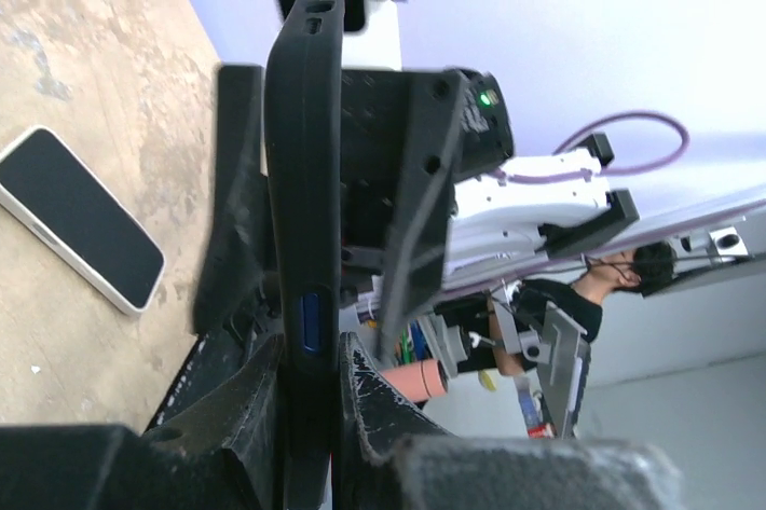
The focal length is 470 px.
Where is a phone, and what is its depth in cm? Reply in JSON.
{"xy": [39, 180], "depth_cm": 32.1}
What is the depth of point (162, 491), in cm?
4.2
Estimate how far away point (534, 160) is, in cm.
41.4
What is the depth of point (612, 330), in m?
2.927
